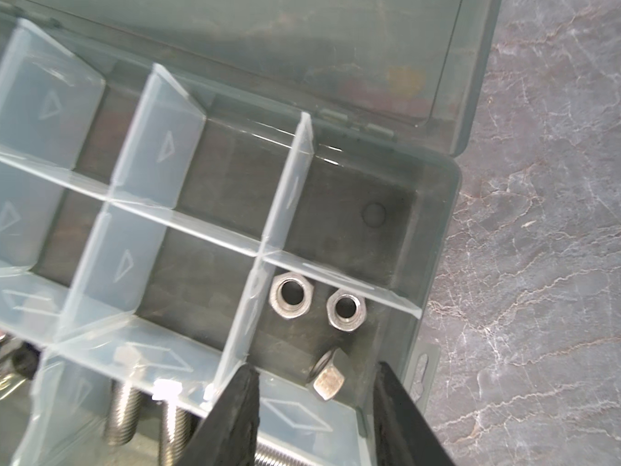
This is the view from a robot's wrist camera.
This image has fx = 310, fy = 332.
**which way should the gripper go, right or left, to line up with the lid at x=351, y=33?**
right

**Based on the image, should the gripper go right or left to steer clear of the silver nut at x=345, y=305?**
left

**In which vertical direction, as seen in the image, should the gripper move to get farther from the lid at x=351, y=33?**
down

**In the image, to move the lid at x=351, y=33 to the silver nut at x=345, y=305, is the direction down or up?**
down

